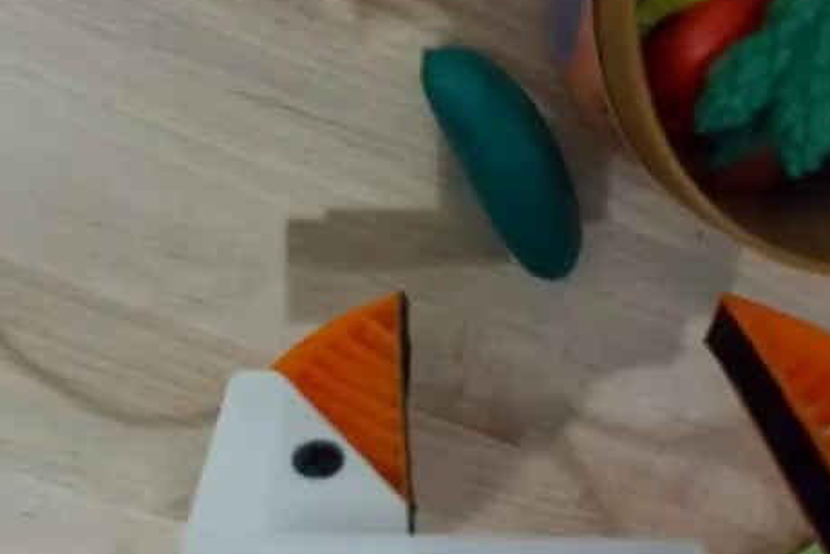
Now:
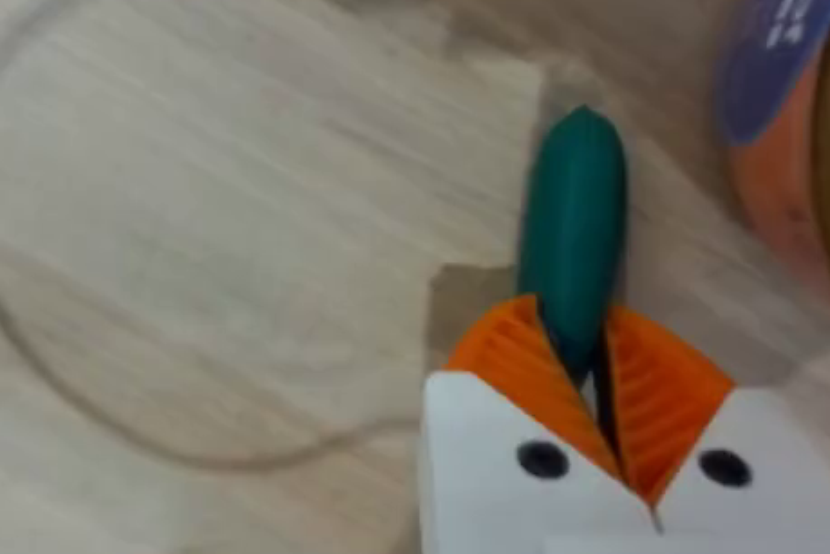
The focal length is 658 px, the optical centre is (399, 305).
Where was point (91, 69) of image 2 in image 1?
[20, 75]
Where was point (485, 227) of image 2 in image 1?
[387, 162]
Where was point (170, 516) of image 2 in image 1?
[158, 470]
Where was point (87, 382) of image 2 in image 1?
[62, 360]
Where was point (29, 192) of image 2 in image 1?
out of view
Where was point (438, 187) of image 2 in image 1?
[341, 133]
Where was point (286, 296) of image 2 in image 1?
[227, 250]
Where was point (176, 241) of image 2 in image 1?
[121, 217]
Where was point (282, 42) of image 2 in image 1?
[186, 27]
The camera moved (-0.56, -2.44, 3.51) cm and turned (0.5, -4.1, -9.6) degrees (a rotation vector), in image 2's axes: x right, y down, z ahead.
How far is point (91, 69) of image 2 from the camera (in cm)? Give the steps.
Match in image 1: (20, 75)
Lens distortion: small
With the camera's turn undone = (20, 75) rotated by (-0.5, 4.1, 9.6) degrees = (122, 36)
Parallax in y = 36 - 69 = -33 px
Pixels from centre = 36 - 305 = -269 px
Depth = (focal length * move down - pixels from centre * move ahead) / parallax = (658 * (-2.44) - (-269) * 3.51) / (-33) = (-1605.52 - (-944.19)) / (-33) = -661.33 / (-33) = 20.0 cm
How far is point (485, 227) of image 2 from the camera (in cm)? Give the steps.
Match in image 1: (387, 162)
Lens distortion: small
With the camera's turn undone = (387, 162) rotated by (-0.5, 4.1, 9.6) degrees = (457, 172)
Parallax in y = 172 - 227 = -55 px
Pixels from centre = 172 - 305 = -133 px
Depth = (focal length * move down - pixels from centre * move ahead) / parallax = (658 * (-2.44) - (-133) * 3.51) / (-55) = (-1605.52 - (-466.83)) / (-55) = -1138.69 / (-55) = 20.7 cm
